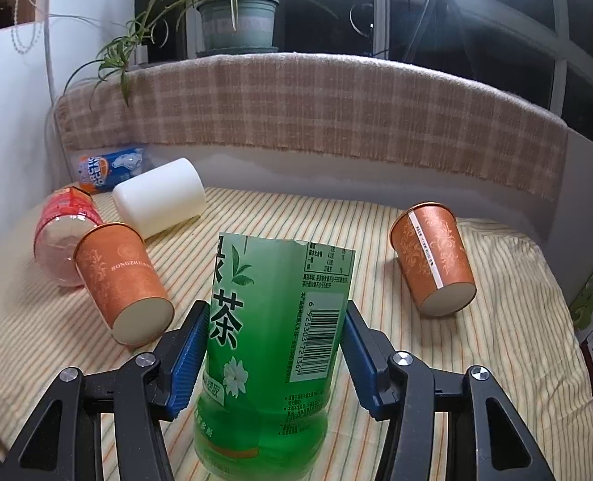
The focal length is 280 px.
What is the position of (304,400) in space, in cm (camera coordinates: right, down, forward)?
(0.4, 6.0, 9.1)

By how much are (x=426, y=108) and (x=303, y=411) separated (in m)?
0.335

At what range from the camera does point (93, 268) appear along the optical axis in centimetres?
15.8

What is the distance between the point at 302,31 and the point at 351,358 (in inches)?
44.73

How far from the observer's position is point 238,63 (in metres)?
0.293

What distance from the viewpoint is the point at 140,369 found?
0.220 ft

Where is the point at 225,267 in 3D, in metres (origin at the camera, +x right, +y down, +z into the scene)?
(-0.025, 0.010, 0.095)

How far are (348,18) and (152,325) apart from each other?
1124 mm

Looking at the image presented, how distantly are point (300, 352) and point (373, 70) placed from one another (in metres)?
0.313

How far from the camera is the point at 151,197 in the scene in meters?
0.250

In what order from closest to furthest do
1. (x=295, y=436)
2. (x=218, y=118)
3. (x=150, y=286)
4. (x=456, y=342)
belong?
(x=295, y=436) → (x=150, y=286) → (x=456, y=342) → (x=218, y=118)

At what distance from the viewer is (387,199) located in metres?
0.366

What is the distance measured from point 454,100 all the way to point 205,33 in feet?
1.336

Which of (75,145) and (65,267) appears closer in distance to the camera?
(65,267)

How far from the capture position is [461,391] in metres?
0.067

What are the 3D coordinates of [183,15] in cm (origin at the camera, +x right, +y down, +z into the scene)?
(-42.6, -89.5, 74.4)

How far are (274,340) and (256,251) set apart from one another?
30 millimetres

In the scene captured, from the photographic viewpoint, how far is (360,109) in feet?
0.988

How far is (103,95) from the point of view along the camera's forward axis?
33.4cm

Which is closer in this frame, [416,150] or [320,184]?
[416,150]

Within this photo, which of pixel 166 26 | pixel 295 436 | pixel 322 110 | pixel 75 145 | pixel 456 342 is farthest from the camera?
pixel 166 26

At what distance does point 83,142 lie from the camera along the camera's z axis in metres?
0.396

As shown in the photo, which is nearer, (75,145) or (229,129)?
(229,129)
